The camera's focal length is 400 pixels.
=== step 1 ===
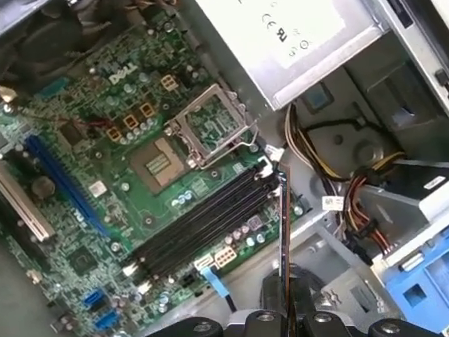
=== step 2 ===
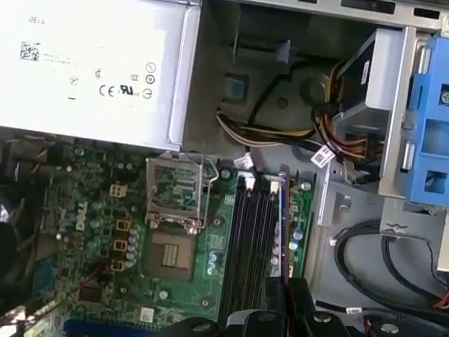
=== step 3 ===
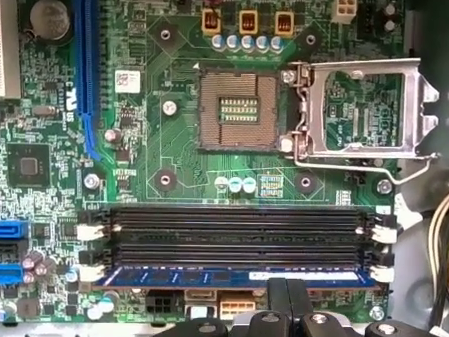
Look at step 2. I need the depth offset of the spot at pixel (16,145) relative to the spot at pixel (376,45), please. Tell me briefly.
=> 10.5 cm farther.
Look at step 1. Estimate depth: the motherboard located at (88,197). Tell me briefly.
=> 37.4 cm from the camera.
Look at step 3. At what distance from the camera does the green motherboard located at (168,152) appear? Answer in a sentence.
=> Its depth is about 21.4 cm.
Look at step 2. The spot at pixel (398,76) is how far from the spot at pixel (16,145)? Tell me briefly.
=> Approximately 26.8 cm.
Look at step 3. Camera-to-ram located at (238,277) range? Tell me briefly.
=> Close to 20.0 cm.
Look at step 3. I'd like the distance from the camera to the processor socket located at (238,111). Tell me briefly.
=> Approximately 21.0 cm.
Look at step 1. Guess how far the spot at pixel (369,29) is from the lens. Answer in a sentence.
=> The spot at pixel (369,29) sits about 21.9 cm away.
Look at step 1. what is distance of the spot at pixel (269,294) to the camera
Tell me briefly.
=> Close to 14.8 cm.
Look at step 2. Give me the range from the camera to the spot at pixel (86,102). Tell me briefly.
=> 21.6 cm.
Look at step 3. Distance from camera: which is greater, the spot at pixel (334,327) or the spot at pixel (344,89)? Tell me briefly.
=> The spot at pixel (344,89), I'd say.
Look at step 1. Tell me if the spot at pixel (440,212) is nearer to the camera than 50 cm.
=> Yes
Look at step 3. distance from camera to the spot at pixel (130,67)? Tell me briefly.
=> 21.2 cm or so.
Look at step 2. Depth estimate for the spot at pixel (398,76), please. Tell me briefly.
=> 19.7 cm or so.
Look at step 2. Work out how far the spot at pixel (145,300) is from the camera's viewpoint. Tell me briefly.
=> Maybe 36.4 cm.
